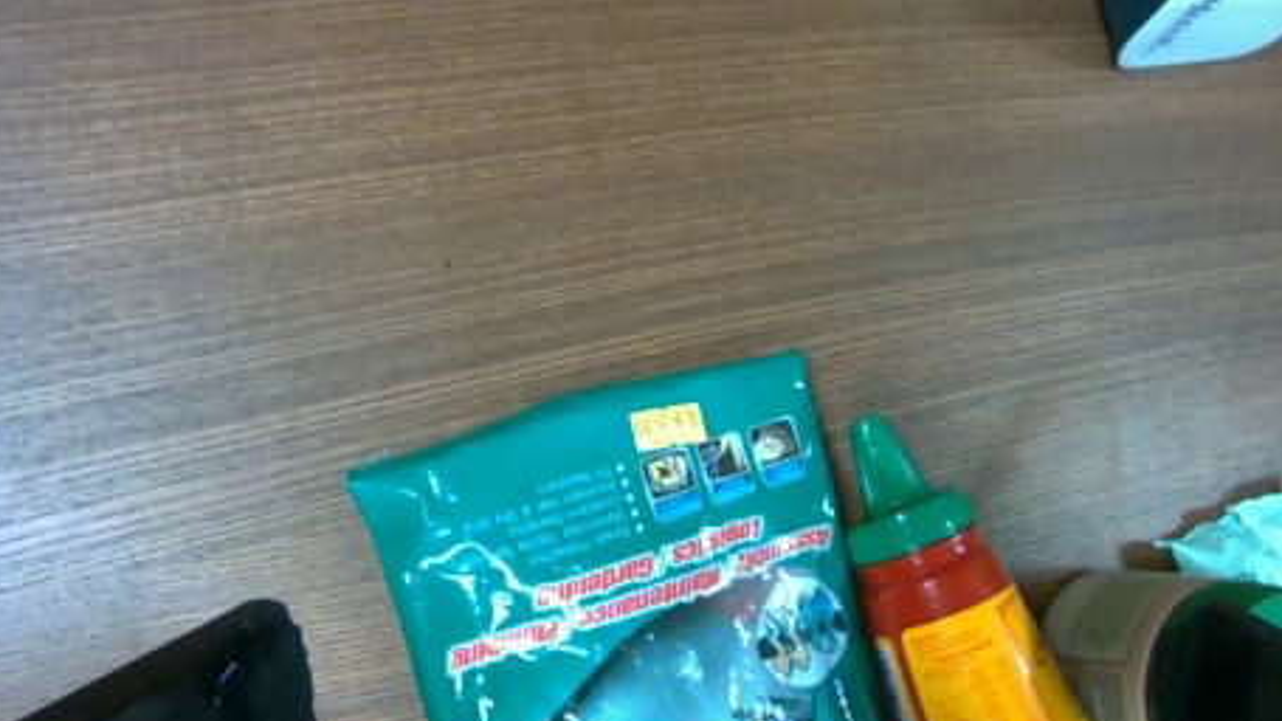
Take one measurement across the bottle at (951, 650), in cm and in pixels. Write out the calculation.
Physical size ≈ 4.6 cm
Edges: (890, 684), (1026, 611)
Apparent size = √((1026 - 890)² + (684 - 611)²) = 154 px
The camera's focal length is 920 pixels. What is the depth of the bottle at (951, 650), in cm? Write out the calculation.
Distance from the camera = focal length × physical size / apparent size = 920 × 4.6 / 154 = 27.5 cm
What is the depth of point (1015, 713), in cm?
25.6
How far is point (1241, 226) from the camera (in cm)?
37.9
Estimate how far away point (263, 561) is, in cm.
25.5
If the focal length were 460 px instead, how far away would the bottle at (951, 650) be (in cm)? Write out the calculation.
Distance from the camera = focal length × physical size / apparent size = 460 × 4.6 / 154 = 13.7 cm
